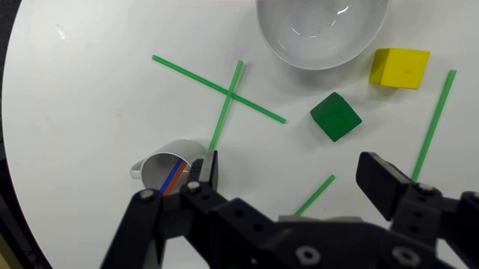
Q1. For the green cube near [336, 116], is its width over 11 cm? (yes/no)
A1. no

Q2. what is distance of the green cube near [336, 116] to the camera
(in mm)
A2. approx. 369 mm

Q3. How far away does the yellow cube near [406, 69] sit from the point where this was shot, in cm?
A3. approx. 33.7 cm

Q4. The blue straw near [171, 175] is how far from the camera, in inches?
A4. approx. 16.9 in

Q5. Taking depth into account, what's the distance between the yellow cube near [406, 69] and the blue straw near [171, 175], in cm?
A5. approx. 37.7 cm

